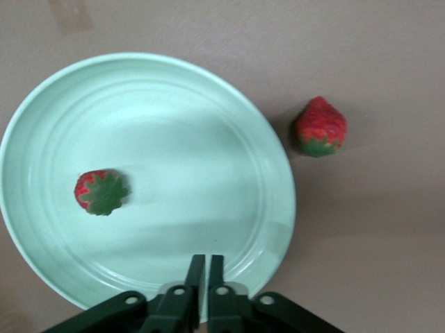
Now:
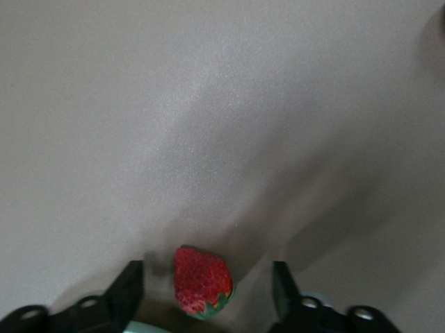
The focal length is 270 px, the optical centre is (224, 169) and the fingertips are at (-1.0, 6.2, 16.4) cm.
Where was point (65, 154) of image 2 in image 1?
out of view
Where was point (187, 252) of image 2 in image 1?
[321, 100]
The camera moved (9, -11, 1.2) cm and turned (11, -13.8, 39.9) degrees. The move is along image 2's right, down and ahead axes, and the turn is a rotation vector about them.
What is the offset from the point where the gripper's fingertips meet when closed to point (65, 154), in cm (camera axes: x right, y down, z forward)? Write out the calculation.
Match in image 1: out of view, so can't triangulate
Depth ~ 15.9 cm
Right of the camera = (x - centre x) * depth / focal length = (65 - 224) * 15.9 / 270 = -9.4 cm
Down from the camera = (y - centre y) * depth / focal length = (154 - 169) * 15.9 / 270 = -0.9 cm
From the fingertips = (right, down, depth) - fingertips = (-9.4, -0.9, 15.9) - (-1.0, 6.2, 16.4) = (-8.4, -7.1, -0.5) cm
Is that point where the fingertips would close? no
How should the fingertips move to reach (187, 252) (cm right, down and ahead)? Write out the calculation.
Match in image 1: (321, 100)
Lens distortion: small
Corrected for the turn = (321, 100) rotated by (-11, 13.8, -39.9) degrees = (334, 76)
Parallax in y = 76 - 252 = -176 px
Pixels from centre = 76 - 169 = -93 px
Depth = (focal length * move down - pixels from centre * move ahead) / parallax = (270 * (-11) - (-93) * 1.2) / (-176) = (-2970 - (-111.6)) / (-176) = -2858.4 / (-176) = 16.2 cm
Right of the camera = (x - centre x) * depth / focal length = (187 - 224) * 16.2 / 270 = -2.2 cm
Down from the camera = (y - centre y) * depth / focal length = (252 - 169) * 16.2 / 270 = 5.0 cm
From the fingertips = (right, down, depth) - fingertips = (-2.2, 5.0, 16.2) - (-1.0, 6.2, 16.4) = (-1.2, -1.2, -0.2) cm
Is that point where the fingertips would close? maybe
